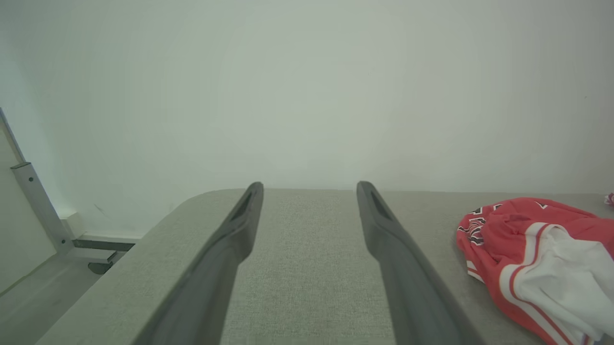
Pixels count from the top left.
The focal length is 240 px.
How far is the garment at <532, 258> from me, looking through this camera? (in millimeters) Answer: 233 mm.
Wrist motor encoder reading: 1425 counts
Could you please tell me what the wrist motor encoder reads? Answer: The wrist motor encoder reads 1425 counts.
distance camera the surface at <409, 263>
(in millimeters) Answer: 70 mm.
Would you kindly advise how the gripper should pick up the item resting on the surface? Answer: Pinch a raised fold gently between the fingers and lift slowly so that it doesn't snag or slip.
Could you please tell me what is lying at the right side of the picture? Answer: It is a crumpled piece of red and white fabric that looks like a garment.
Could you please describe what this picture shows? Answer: Two dark gripper fingers reach over a greyish surface with a crumpled red and white cloth on the right, a pale wall behind and a grey metal bar at the left.
